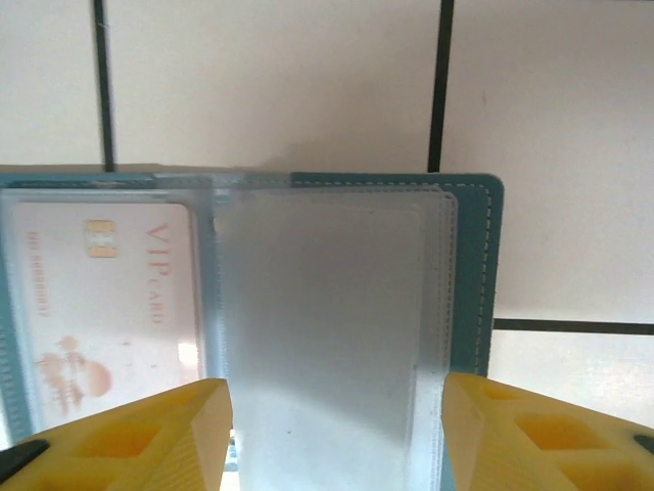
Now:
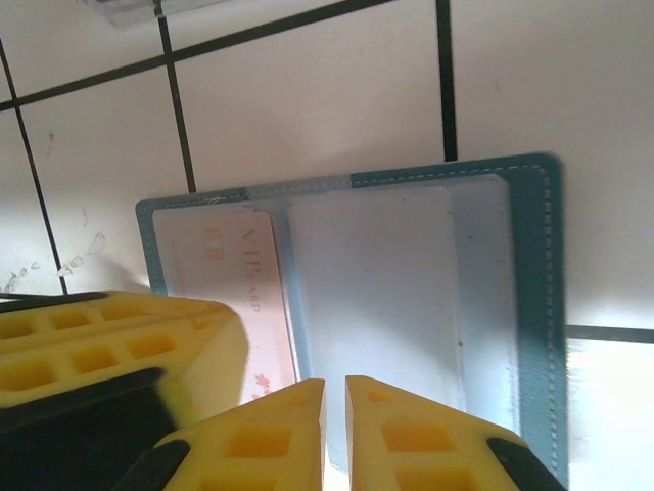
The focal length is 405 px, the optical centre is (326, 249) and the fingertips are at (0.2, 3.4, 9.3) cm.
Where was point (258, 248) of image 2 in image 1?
[168, 247]
